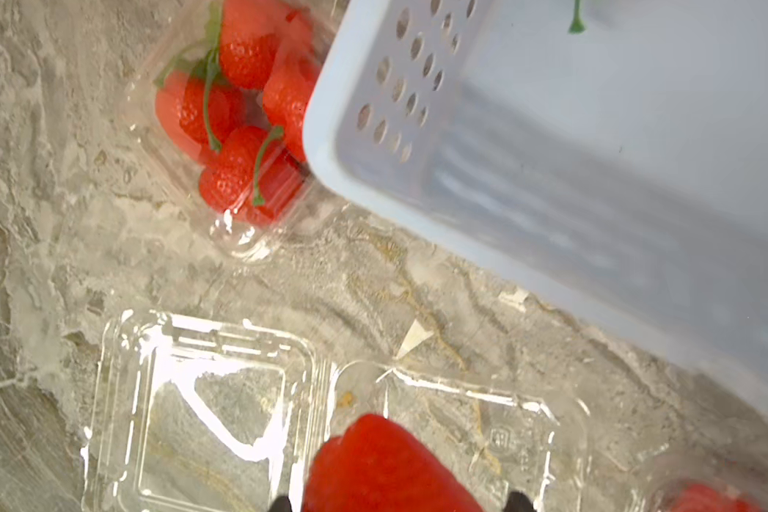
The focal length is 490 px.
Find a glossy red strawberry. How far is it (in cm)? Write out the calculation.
Pixel: (262, 24)
Endpoints: (219, 39), (312, 39)
Span in the image = 312 - 219 = 93 px
Physical span ≈ 4.0 cm
Distance = focal length × physical span / span in the image = 490 × 4.0 / 93 = 21.1 cm
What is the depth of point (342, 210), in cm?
23.3
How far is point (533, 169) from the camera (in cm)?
21.1
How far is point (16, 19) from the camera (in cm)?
29.4
